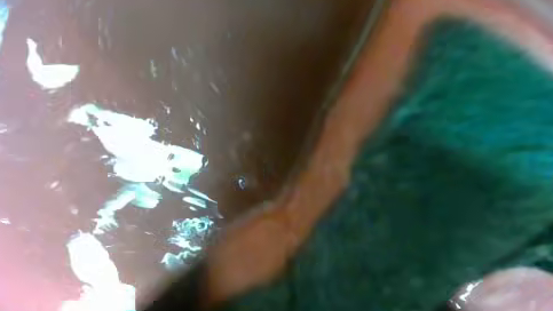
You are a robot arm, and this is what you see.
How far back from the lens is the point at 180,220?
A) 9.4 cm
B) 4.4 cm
A

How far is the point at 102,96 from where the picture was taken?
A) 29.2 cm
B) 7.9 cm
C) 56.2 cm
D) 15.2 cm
B

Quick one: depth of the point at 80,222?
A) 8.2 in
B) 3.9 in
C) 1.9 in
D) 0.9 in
B

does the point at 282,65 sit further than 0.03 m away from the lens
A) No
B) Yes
B

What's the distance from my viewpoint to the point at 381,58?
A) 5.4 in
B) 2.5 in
B

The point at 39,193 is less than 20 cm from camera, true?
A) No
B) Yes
B

